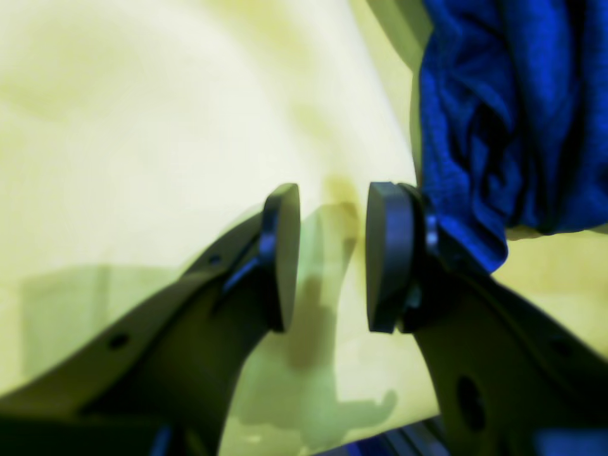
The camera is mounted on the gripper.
Seen from the camera, the spot at pixel (185, 187) lies at a depth of 13.1 centimetres.
The estimated depth of the spot at pixel (284, 427) from the camera is 14.7 centimetres.
From the lens, the T-shirt near (569, 113) is about 14.0 centimetres away.
